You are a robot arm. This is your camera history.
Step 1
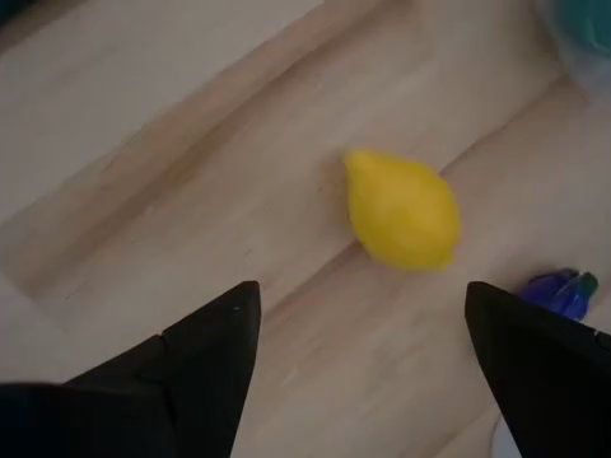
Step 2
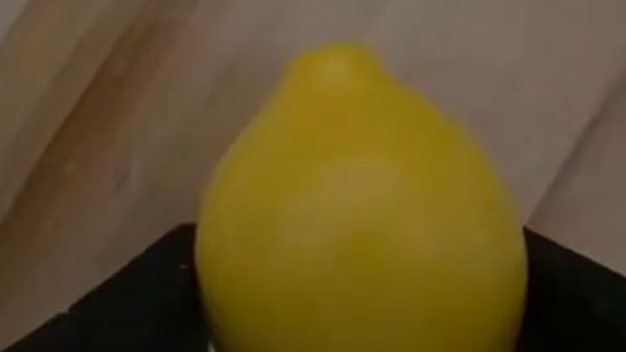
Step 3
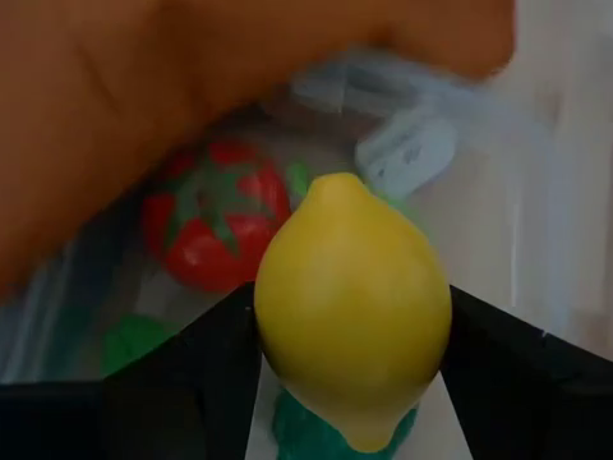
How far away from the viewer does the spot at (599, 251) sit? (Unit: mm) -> 245 mm
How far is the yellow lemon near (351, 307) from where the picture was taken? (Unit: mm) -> 78 mm
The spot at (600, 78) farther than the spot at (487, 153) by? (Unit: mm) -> 37 mm
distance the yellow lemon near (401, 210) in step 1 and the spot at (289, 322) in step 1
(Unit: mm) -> 77 mm
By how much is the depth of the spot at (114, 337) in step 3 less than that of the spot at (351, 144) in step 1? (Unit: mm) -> 41 mm
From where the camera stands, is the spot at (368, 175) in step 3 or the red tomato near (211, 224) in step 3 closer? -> The red tomato near (211, 224) in step 3
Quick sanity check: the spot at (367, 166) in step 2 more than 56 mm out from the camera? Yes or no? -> Yes
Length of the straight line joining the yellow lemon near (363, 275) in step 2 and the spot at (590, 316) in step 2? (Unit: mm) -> 25 mm
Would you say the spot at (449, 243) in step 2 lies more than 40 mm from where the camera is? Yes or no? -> Yes
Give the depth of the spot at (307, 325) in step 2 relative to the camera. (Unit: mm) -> 81 mm
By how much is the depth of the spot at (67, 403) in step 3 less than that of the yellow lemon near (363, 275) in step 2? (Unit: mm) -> 45 mm
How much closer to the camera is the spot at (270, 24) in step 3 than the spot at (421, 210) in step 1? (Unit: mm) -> 45 mm
